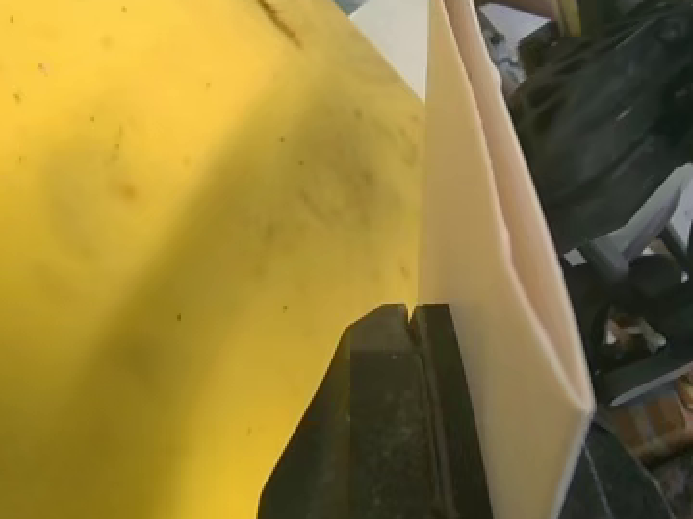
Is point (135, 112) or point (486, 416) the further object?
point (135, 112)

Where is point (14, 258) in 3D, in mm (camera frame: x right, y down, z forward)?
(-78, 0, 180)

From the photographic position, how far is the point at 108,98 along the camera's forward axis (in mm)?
236

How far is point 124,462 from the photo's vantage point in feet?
0.56

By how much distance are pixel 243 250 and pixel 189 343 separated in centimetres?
4.7

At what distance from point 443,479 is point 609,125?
9.9 centimetres

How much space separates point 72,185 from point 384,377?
0.516 feet

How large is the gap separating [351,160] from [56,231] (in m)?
0.16

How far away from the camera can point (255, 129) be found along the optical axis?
0.29 m

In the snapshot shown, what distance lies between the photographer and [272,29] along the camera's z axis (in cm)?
34.9

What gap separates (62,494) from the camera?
0.16 metres

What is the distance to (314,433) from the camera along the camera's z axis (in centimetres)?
6.9

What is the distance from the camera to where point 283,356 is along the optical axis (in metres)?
0.23

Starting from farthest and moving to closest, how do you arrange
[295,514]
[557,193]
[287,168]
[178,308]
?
[287,168], [178,308], [557,193], [295,514]

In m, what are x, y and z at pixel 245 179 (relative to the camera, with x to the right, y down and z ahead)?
(-0.035, -0.028, 0.267)

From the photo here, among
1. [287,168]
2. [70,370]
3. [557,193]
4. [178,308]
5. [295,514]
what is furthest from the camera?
[287,168]

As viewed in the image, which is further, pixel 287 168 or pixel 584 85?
pixel 287 168

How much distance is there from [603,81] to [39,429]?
13.5 centimetres

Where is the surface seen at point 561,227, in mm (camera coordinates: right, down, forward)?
(39, -6, 136)

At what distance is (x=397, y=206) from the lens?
1.129 ft

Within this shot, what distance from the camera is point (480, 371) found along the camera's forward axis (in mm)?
67

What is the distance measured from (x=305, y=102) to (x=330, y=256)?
0.09m

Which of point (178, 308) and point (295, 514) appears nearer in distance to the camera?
point (295, 514)
